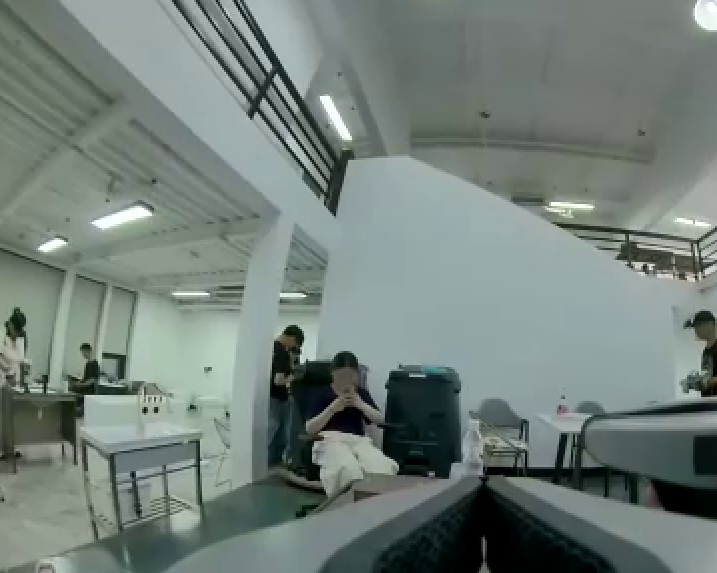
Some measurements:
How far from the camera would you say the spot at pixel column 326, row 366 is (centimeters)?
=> approximately 224.8 cm
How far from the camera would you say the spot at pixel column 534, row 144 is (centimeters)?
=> approximately 547.1 cm
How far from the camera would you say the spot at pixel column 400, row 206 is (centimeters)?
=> approximately 351.6 cm
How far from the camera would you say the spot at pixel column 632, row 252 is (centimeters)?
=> approximately 369.2 cm
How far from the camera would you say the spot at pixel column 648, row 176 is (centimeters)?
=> approximately 461.7 cm
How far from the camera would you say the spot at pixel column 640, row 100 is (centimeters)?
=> approximately 349.9 cm
